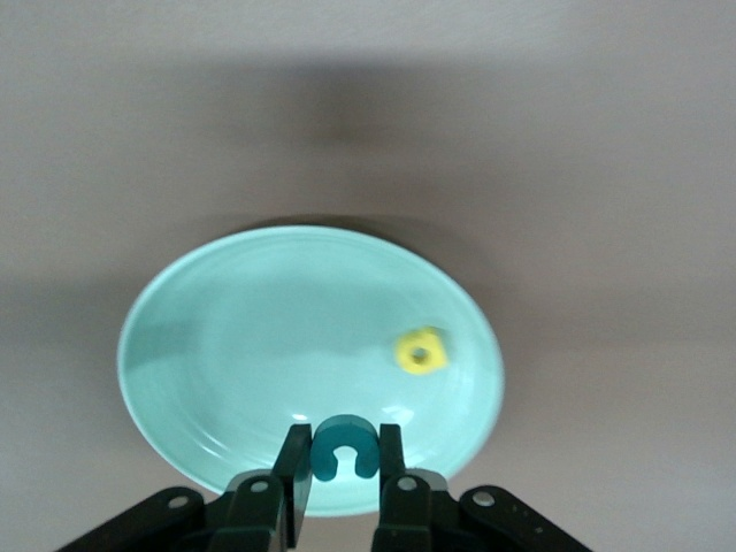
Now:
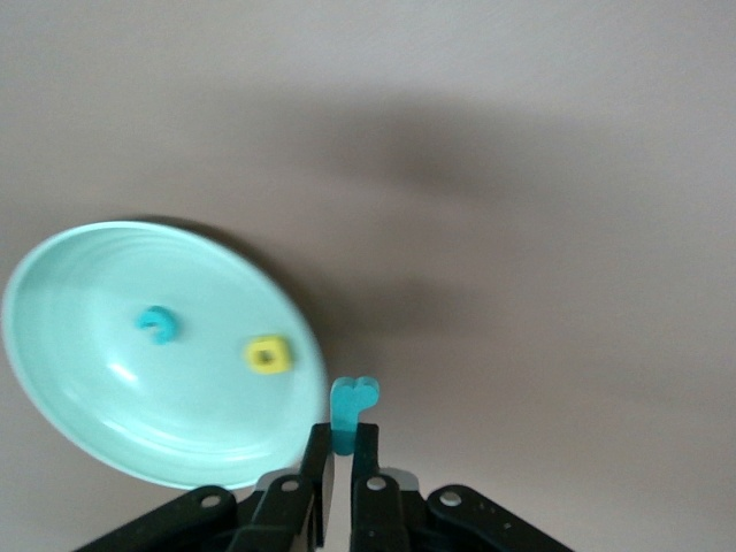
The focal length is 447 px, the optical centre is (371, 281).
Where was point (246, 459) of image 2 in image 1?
hidden
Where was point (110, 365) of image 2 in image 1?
[233, 399]
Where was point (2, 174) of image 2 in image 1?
[82, 203]
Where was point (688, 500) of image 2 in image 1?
out of view
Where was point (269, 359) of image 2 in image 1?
[423, 358]
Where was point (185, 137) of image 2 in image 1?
[307, 114]
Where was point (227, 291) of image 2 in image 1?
[369, 290]
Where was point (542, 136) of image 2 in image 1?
out of view
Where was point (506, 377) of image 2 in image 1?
[686, 325]
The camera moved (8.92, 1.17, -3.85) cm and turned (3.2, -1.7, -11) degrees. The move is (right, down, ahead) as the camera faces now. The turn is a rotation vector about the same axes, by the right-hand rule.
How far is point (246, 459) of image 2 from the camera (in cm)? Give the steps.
Match in image 1: hidden, so can't triangulate
Estimated depth ≈ 30.6 cm
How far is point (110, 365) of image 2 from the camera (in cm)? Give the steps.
Match in image 1: (233, 399)
Lens distortion: small
With the camera's turn undone = (233, 399) rotated by (-3.2, 1.7, 11) degrees = (223, 397)
Disparity in x = 223 - 110 = 113 px
Pixels from centre = 223 - 371 = -148 px
Depth = (focal length · move right - pixels from centre · move ahead) / disparity = (447 · 8.92 - (-148) · (-3.85)) / 113 = (3987.24 - 569.8) / 113 = 3417.44 / 113 = 30.2 cm
